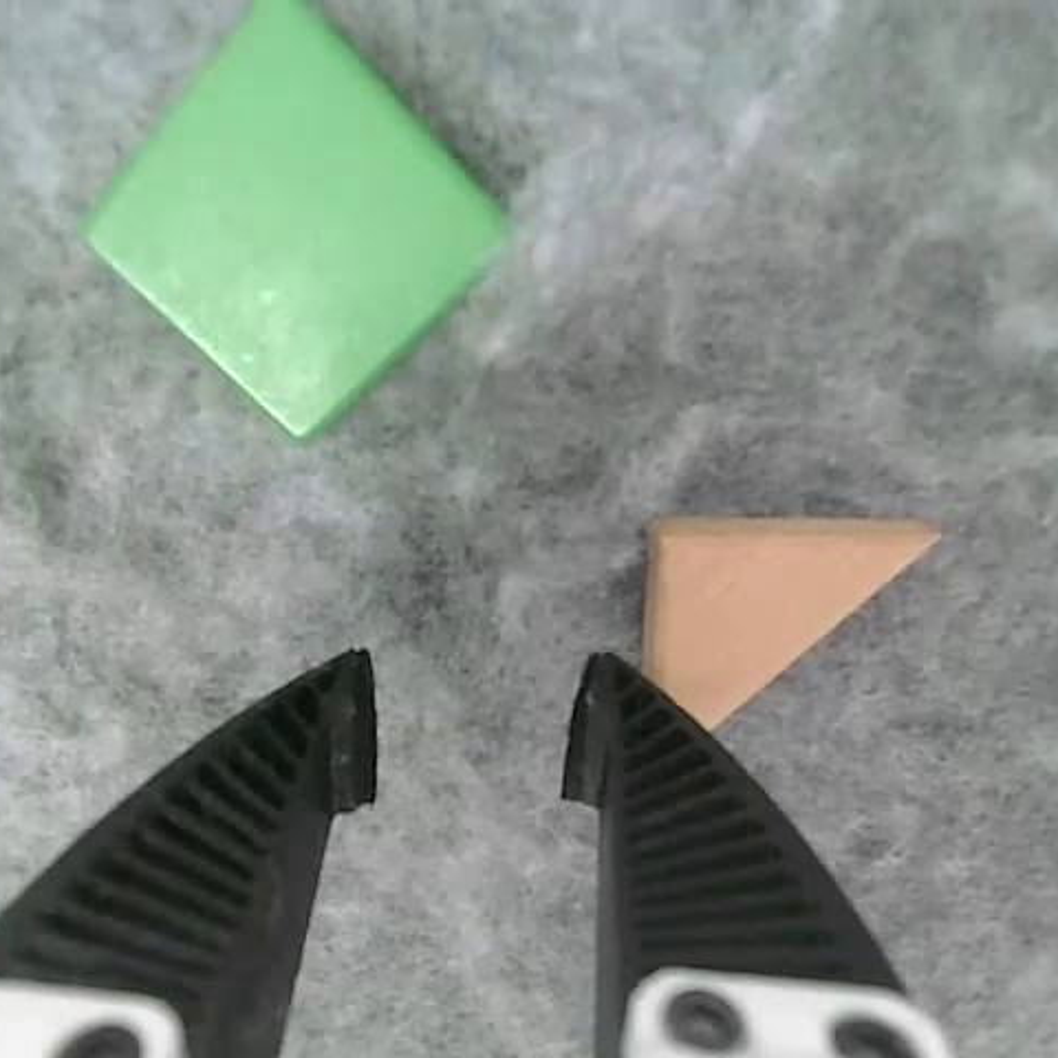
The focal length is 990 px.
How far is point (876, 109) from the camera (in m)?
0.116
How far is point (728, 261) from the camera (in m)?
0.121
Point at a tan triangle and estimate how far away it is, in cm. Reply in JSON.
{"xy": [761, 598], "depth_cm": 12.5}
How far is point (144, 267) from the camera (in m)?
0.112
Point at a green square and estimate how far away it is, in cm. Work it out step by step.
Location: (294, 221)
Edges: (175, 103), (421, 333)
Apparent size = √((421 − 175)² + (333 − 103)²) = 337 px
Actual size ≈ 3.6 cm
Distance from the camera = focal length × actual size ÷ apparent size = 990 × 3.6 ÷ 337 = 10.6 cm
